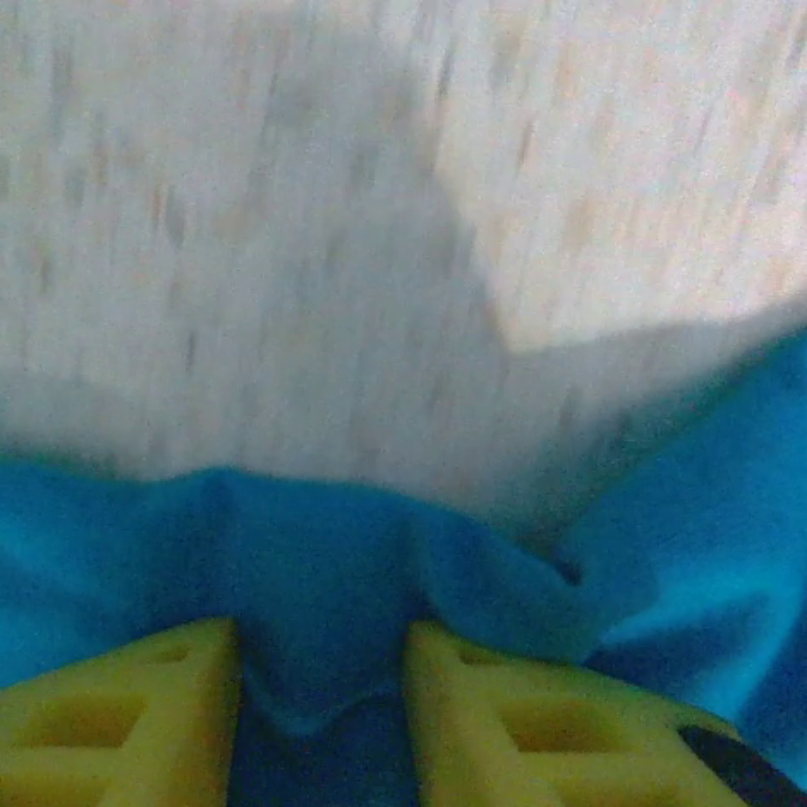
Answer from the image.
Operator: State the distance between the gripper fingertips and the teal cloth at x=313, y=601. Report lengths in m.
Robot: About 0.010 m from the teal cloth at x=313, y=601.
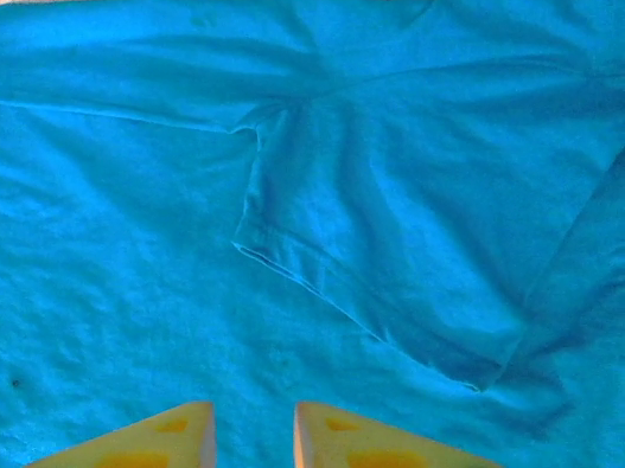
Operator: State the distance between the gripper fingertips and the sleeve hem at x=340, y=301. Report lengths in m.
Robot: About 0.174 m from the sleeve hem at x=340, y=301.
